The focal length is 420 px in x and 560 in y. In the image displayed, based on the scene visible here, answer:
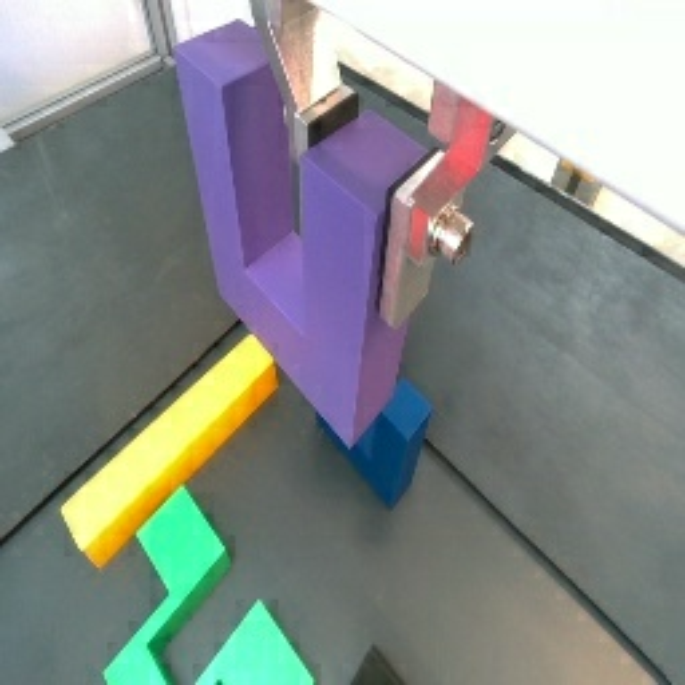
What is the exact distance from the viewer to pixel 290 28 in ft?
0.390

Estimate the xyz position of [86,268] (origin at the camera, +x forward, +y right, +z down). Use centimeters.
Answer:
(38.8, -23.1, -5.4)

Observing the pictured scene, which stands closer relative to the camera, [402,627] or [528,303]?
[402,627]

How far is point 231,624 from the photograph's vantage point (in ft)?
1.097

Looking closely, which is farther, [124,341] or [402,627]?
[124,341]

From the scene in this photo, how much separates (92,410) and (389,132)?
36.8cm

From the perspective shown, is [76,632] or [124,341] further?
[124,341]

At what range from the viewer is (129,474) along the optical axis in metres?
0.354

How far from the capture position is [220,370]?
40.8 centimetres

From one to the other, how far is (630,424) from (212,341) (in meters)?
0.398

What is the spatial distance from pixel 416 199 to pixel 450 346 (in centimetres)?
30.2

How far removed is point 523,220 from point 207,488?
343 millimetres

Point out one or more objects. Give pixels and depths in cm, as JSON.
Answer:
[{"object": "blue U-shaped block", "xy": [394, 442], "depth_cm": 32.0}, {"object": "yellow bar", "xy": [175, 456], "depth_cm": 36.4}]

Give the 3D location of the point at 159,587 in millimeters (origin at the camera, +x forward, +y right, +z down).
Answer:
(346, -146, 151)

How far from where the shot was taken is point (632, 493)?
334mm

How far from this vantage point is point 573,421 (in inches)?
13.90

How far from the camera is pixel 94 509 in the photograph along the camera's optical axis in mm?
339

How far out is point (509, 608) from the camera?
34.5 cm
